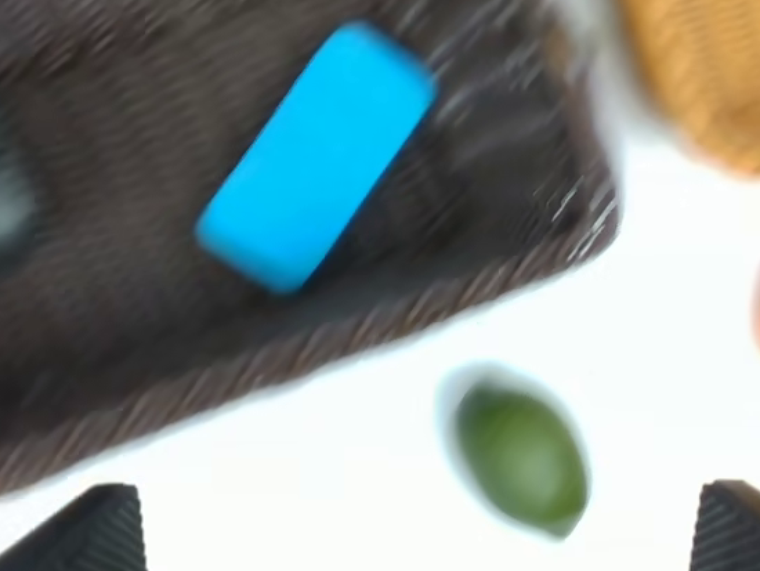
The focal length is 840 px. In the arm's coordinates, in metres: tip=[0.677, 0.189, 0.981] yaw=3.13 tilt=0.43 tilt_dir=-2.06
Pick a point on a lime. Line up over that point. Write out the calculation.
Lime: at (523, 458)
Going straight down, the gripper lands at: (306, 385)
Gap right in the image: about 0.094 m
Gap up in the image: about -0.039 m
Image right, in the arm's axes = (cos(yaw), sin(yaw)) = (cos(3.13), sin(3.13)) = (-1.000, 0.012)
Image up, in the arm's axes = (-sin(yaw), cos(yaw)) = (-0.012, -1.000)
Move = gap right * image right + gap up * image up = 0.094 * (-1.000, 0.012) + (-0.039) * (-0.012, -1.000) = (-0.094, 0.040) m
Target = tip + move = (0.677, 0.189) + (-0.094, 0.040) = (0.583, 0.229) m
Length of the move = sqrt((-0.094)^2 + 0.040^2) = 0.102 m
Lined up already (within 0.02 m)? 0.102 >= 0.02, so no
